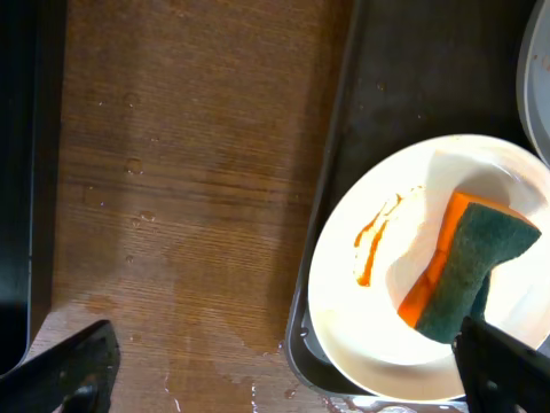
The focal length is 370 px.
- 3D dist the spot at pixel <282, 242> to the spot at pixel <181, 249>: 6.5 cm.
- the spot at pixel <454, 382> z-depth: 27.0 cm.
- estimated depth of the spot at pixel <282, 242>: 24.6 cm.
